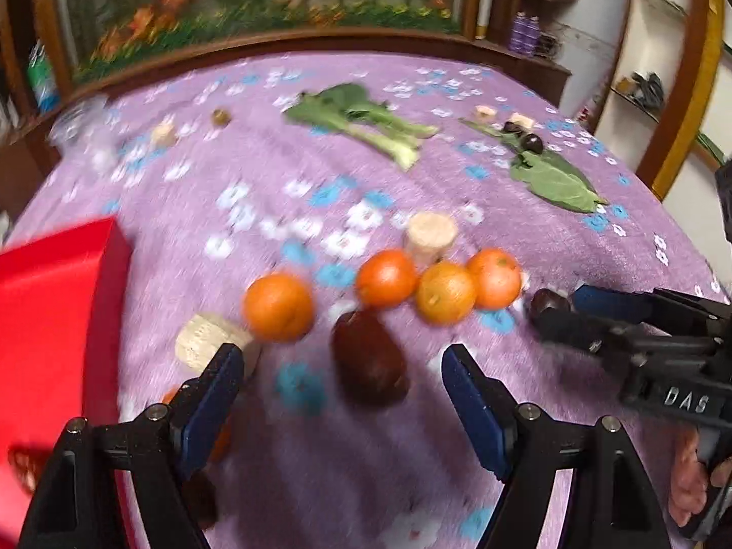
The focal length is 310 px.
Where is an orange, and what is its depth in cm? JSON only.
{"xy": [446, 293], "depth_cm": 14.7}
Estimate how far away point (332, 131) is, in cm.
30.0
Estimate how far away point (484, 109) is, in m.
0.349
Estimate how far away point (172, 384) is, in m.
0.137
